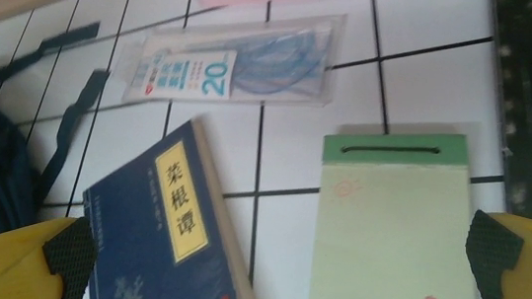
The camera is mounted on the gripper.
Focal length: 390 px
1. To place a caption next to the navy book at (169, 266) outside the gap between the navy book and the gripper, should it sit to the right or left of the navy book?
left
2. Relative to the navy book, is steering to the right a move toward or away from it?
away from
